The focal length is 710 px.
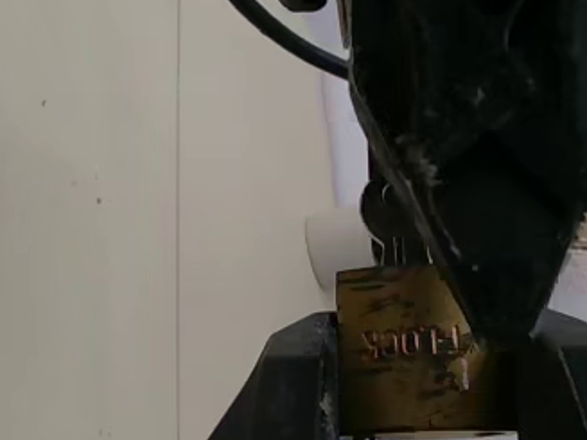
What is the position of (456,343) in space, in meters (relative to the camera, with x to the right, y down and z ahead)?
(0.021, 0.016, 0.089)

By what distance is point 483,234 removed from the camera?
0.07 m

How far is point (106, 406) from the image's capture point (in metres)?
0.28

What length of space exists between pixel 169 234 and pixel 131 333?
7.1 centimetres

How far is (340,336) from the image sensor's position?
9.4 cm

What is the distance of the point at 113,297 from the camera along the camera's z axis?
30.0 cm

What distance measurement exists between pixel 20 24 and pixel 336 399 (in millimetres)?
244

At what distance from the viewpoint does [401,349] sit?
9.1cm

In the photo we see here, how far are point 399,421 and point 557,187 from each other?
0.04 meters

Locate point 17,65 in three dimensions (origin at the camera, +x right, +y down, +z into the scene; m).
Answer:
(-0.102, -0.057, 0.274)

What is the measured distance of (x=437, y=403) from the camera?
8.8cm

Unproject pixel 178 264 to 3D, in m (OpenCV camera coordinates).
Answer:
(-0.058, 0.023, 0.367)

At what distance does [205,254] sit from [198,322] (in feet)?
0.15

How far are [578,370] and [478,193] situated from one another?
21 millimetres

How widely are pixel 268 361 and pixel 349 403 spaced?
15 mm

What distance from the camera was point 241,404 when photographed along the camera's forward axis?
0.245 ft

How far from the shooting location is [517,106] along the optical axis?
65 millimetres

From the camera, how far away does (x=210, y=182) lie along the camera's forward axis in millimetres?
432
